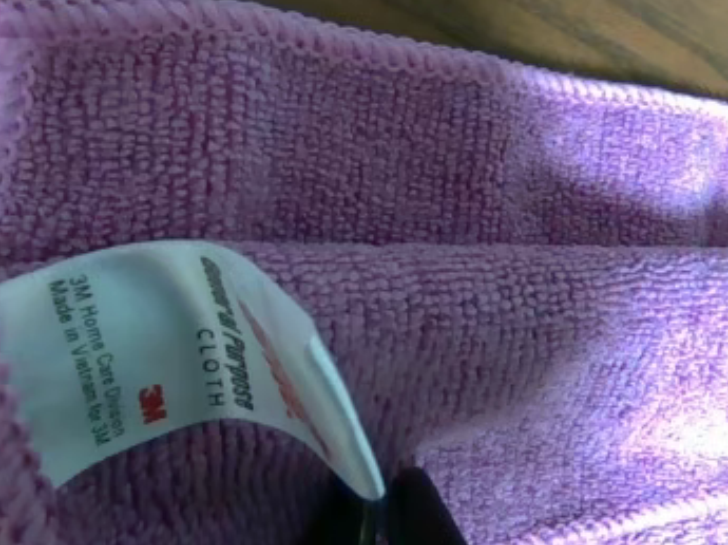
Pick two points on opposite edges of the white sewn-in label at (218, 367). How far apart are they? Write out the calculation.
True size ≈ 3.6 cm
Endpoints: (2, 357), (337, 373)
Size in pixels = √((337 - 2)² + (373 - 357)²) = 335 px
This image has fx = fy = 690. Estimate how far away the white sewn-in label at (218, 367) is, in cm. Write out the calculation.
Distance from the camera = focal length × true size / size in pixels = 690 × 3.6 / 335 = 7.4 cm
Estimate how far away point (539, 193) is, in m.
0.110
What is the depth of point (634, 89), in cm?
11.8
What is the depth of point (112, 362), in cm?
7.4
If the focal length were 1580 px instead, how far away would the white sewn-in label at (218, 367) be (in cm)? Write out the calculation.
Distance from the camera = focal length × true size / size in pixels = 1580 × 3.6 / 335 = 17.0 cm
